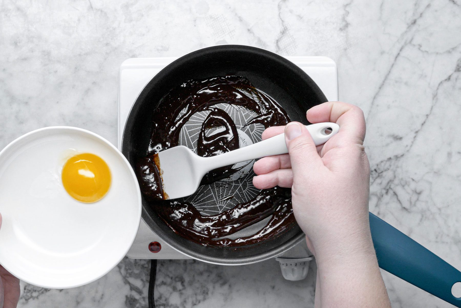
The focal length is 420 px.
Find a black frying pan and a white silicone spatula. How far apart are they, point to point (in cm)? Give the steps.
Black frying pan: pixel (208, 67), depth ≈ 43.6 cm
White silicone spatula: pixel (196, 166), depth ≈ 41.2 cm
Difference in the image plane ≈ 10.3 cm
Depth difference = 43.6 - 41.2 = 2.4 cm
Straight-line distance = √(difference in the image plane² + depth difference²) = √(10.3² + 2.4²) = 10.6 cm
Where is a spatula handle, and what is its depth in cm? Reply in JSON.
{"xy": [269, 147], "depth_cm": 39.0}
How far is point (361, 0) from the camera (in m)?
0.51
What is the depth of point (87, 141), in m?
0.38
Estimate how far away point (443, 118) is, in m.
0.51
